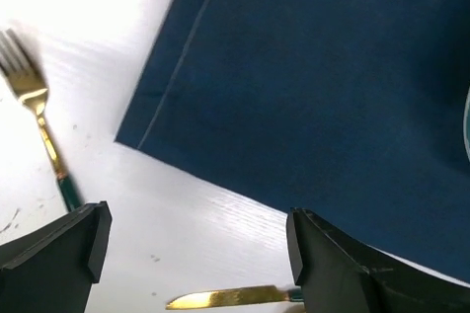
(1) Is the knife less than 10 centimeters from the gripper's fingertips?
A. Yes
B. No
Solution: B. No
